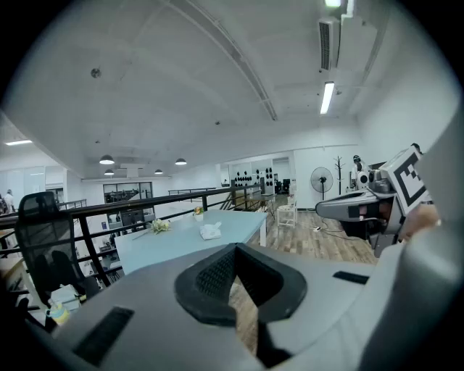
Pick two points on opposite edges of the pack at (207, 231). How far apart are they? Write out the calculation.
Real size ≈ 13.3 cm
Endpoints: (200, 233), (220, 229)
Size in pixels = √((220 - 200)² + (233 - 229)²) = 20 px
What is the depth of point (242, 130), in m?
4.015
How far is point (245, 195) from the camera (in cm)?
269.8
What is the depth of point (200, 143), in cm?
480.8
